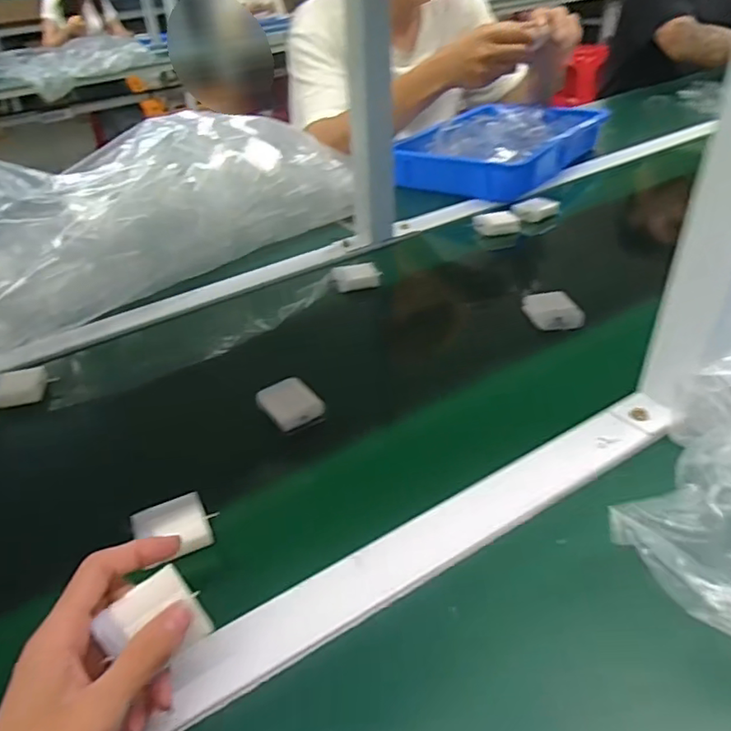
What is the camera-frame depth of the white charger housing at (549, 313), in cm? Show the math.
Edge pixels: (523, 313), (582, 309)
Actual size parallel to the image plane: about 6.1 cm
Size in pixels = sqrt((582 - 523)^2 + (313 - 309)^2) = 59 px
Focal length: about 590 px
Depth = focal length * actual size / size in pixels = 590 * 6.1 / 59 = 61.0 cm
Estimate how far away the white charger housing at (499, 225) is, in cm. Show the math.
Edge pixels: (473, 227), (521, 221)
Actual size parallel to the image plane: about 6.7 cm
Size in pixels = sqrt((521 - 473)^2 + (227 - 221)^2) = 48 px
Depth = focal length * actual size / size in pixels = 590 * 6.7 / 48 = 82.4 cm
